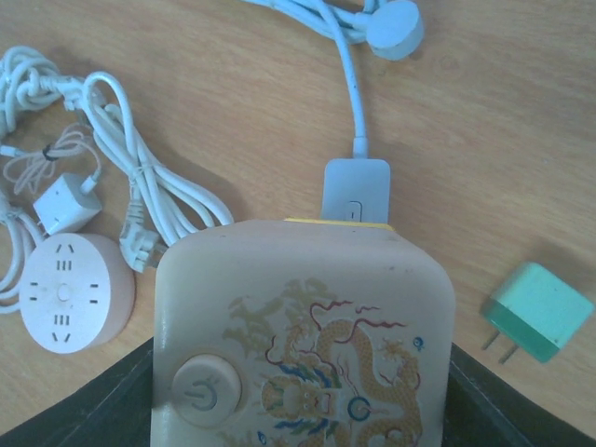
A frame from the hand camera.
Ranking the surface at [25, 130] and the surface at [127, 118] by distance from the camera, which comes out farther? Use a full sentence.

Of the surface at [25, 130] and the surface at [127, 118], the one sitting further away is the surface at [25, 130].

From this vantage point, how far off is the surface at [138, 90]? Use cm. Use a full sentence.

From the lens, the surface at [138, 90] is about 33.5 centimeters away.

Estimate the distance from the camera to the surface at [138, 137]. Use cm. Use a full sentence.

The distance from the camera to the surface at [138, 137] is 30.1 centimeters.

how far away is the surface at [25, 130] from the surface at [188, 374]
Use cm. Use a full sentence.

The vector from the surface at [188, 374] to the surface at [25, 130] has a length of 41.4 centimeters.

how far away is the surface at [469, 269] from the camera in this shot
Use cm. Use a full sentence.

From the viewpoint of this photo, the surface at [469, 269] is 24.4 centimeters away.

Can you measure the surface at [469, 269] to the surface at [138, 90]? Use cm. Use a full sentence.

Taking depth into account, the surface at [469, 269] and the surface at [138, 90] are 31.6 centimeters apart.

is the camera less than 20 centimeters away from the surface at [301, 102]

No

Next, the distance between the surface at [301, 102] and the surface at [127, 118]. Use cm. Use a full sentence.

Taking depth into account, the surface at [301, 102] and the surface at [127, 118] are 13.7 centimeters apart.

